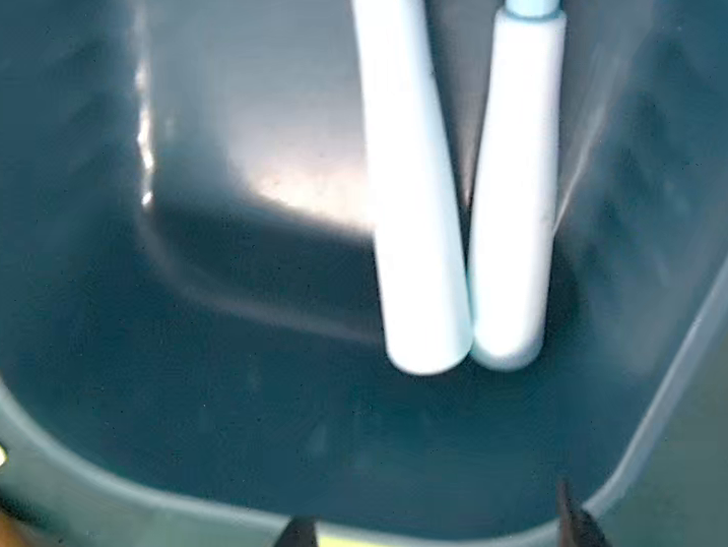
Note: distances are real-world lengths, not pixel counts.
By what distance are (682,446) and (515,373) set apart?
0.291 ft

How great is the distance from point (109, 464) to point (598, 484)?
0.415 feet

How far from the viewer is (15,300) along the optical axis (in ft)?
0.577

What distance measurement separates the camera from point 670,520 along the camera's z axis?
28.2cm

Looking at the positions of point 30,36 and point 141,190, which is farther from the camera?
point 141,190

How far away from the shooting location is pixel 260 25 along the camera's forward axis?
0.177 m

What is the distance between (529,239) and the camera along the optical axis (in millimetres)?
183

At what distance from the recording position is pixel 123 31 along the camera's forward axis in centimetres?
17.9

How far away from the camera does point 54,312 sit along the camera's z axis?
188mm

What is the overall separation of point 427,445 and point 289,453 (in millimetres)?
40

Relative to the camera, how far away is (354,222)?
0.210 metres

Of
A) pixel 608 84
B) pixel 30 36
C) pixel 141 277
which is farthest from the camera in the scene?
pixel 141 277

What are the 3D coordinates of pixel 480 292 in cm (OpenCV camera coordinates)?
(3.4, 0.4, 19.4)

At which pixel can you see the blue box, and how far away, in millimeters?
(695, 112), 146 millimeters

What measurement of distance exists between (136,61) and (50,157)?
34 millimetres

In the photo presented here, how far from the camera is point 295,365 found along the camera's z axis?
22.3cm

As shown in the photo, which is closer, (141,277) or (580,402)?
(580,402)

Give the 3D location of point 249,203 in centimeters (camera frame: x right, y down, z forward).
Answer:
(-3.4, -2.1, 21.1)
